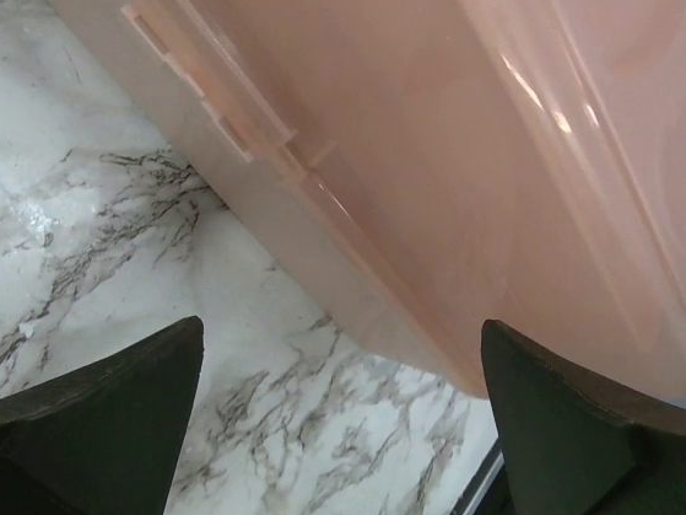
### Could you work out the distance between the spot at x=259, y=301 and the spot at x=533, y=273 (cm)? Don't use digits.
eighteen centimetres

### At what distance from the camera does the spot at x=533, y=273 appear (cm)? Don't use digits.
seventeen centimetres

### Estimate the depth separation of the spot at x=298, y=386 relative to the spot at x=620, y=208. Report lengths in cm. Don't use digits.
seventeen centimetres

### If I'm looking through this camera, how far away is the spot at x=313, y=277 (cm)? Don't use digits.
twenty-eight centimetres

### Of the spot at x=275, y=133 and the spot at x=217, y=473, which one is farther from the camera?
the spot at x=217, y=473

